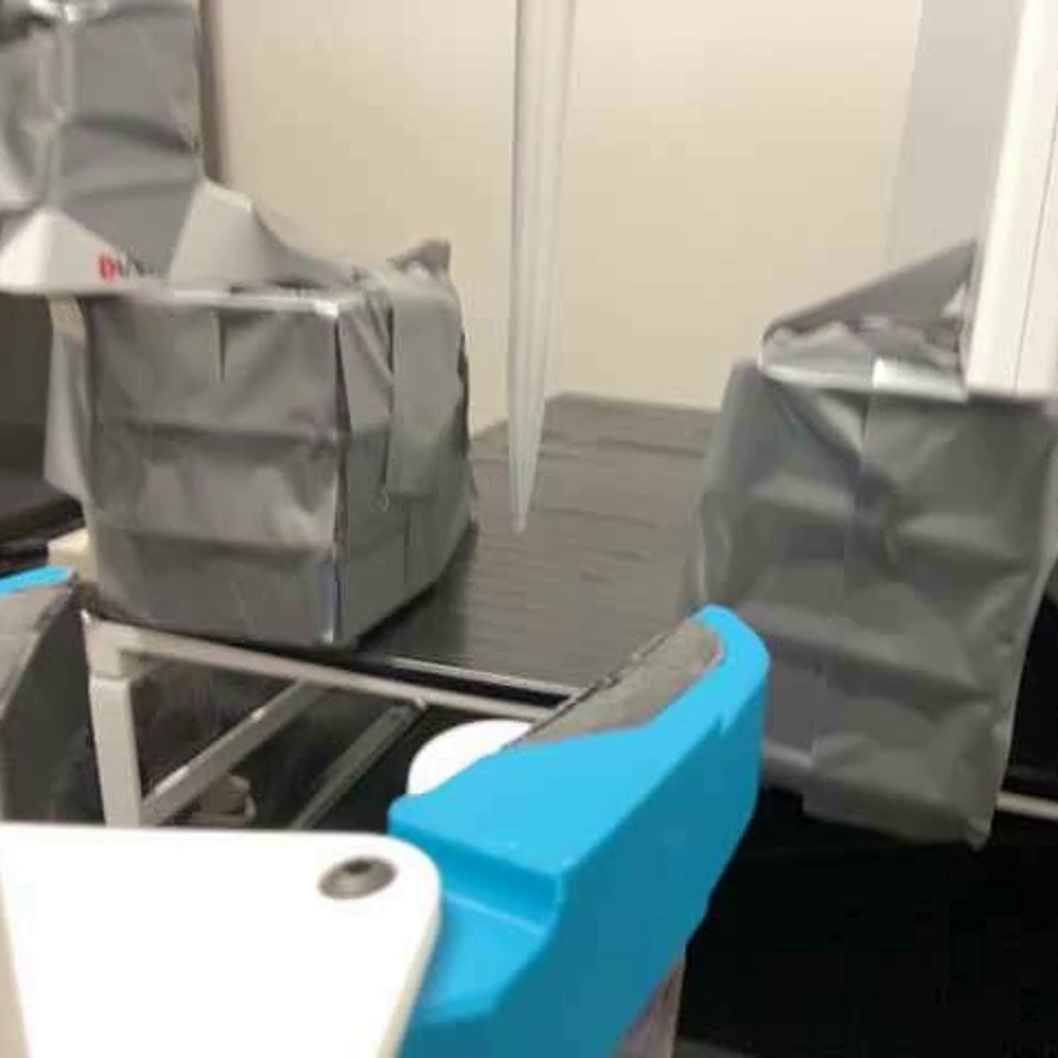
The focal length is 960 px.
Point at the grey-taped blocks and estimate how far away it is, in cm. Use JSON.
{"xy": [889, 598], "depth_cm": 23.9}
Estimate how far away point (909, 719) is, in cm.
24.8
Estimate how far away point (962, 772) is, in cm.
24.9
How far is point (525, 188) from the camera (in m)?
0.242
